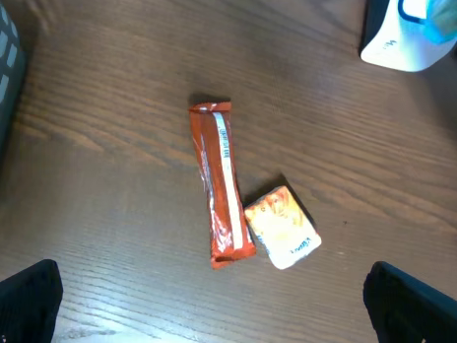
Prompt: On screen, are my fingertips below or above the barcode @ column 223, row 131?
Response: below

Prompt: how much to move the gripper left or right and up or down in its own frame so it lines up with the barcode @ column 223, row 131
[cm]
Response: 1.2 right, 4.6 down

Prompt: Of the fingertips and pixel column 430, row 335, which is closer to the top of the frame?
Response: the fingertips

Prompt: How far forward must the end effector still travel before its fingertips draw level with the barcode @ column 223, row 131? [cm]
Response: 25.5

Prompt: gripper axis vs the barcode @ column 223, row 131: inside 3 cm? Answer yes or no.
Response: no

